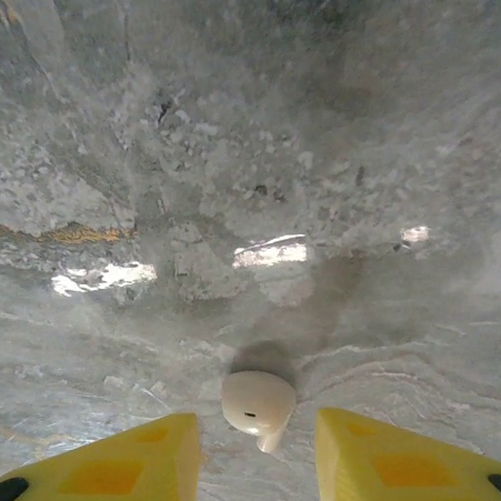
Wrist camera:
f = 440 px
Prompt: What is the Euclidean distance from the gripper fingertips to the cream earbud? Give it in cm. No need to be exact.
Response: 1

